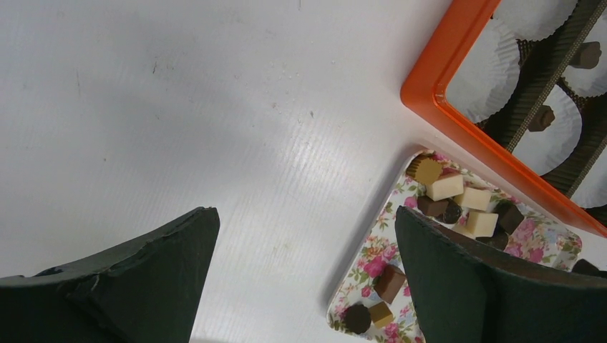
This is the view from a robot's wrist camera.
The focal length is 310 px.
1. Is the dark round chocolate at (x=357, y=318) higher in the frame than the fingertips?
no
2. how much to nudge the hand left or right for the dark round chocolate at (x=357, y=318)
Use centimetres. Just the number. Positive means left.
-5.4
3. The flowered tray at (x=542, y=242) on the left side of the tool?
no
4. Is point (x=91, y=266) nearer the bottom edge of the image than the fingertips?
yes
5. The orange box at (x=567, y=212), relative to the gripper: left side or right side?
right
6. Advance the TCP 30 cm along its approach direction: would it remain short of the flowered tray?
no
